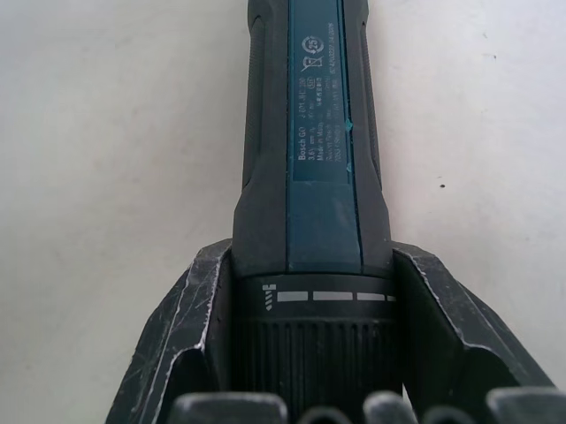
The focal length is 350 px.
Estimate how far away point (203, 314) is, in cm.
6.2
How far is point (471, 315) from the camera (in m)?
0.063
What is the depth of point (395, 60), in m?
0.126
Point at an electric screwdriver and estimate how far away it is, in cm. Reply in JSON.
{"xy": [315, 337], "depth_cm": 6.8}
